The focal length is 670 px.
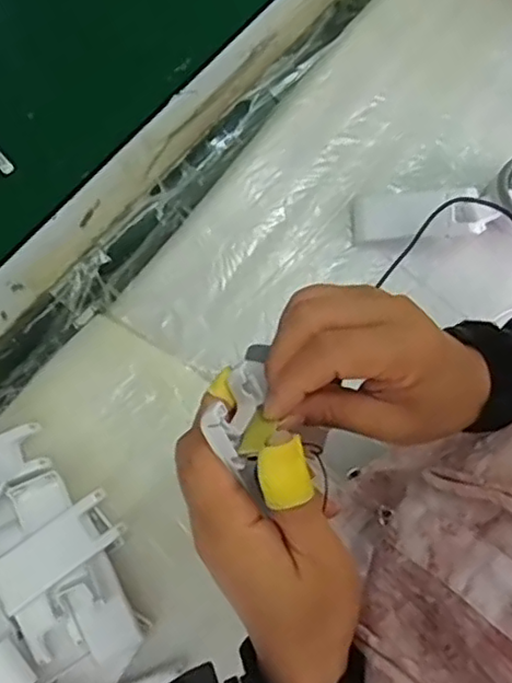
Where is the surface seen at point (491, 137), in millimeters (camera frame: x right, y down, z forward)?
(213, -183, 601)

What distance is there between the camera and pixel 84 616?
48.6 cm

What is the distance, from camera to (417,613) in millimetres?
303

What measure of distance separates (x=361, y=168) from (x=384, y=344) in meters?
0.336

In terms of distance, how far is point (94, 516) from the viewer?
1.667ft

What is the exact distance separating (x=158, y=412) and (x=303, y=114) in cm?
28.9

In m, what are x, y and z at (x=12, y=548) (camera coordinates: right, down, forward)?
(-0.176, 0.151, 0.493)

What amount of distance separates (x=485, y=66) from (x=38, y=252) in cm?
43.2

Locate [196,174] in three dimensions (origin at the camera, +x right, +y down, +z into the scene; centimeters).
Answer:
(-5.0, -14.3, 58.2)

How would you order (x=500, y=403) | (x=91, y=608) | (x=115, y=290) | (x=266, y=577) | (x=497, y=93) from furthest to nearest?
1. (x=497, y=93)
2. (x=115, y=290)
3. (x=91, y=608)
4. (x=500, y=403)
5. (x=266, y=577)

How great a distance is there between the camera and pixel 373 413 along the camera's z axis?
0.314m

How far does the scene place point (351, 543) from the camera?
1.431 ft

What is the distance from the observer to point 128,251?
22.51 inches

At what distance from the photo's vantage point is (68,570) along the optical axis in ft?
1.612

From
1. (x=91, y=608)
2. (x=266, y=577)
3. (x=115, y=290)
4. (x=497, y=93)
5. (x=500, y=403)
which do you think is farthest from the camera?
(x=497, y=93)

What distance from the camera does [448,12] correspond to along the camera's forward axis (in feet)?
1.986

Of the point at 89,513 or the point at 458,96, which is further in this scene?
the point at 458,96

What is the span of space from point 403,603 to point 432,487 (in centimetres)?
6.4

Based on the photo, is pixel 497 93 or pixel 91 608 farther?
pixel 497 93

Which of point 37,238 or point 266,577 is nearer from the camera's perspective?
point 266,577

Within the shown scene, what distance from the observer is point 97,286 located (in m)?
0.562

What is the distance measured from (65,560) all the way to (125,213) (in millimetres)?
283

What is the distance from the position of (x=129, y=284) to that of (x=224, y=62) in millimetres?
216
